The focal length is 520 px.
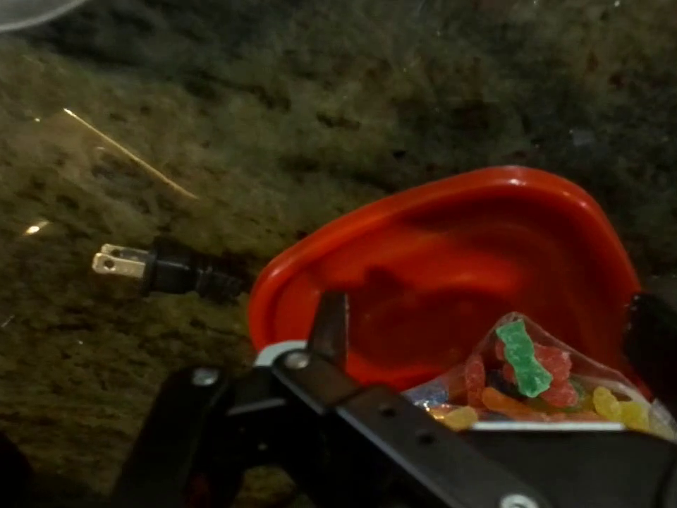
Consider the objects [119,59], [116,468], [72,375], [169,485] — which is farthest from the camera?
[116,468]

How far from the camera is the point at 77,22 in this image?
0.586 ft

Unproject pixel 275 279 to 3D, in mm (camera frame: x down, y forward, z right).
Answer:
(10, 203, -24)

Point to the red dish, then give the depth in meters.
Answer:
(515, 177), 0.170 meters

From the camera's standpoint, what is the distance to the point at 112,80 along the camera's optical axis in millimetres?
187

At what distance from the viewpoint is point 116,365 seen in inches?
10.52

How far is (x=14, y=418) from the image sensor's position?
30.1cm

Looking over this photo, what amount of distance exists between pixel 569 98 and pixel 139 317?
20.2cm

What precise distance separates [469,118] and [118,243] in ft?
0.497

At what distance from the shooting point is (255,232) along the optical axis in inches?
8.37

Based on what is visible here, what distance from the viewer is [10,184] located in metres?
0.217

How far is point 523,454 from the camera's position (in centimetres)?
8.5

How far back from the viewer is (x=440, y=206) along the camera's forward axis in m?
0.179

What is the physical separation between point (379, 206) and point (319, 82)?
0.153 feet

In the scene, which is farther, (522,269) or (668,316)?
(522,269)

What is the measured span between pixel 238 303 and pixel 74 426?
14.0 cm

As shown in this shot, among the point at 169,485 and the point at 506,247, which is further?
the point at 506,247

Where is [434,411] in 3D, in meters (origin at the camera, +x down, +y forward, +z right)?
(0.066, 0.213, 0.040)
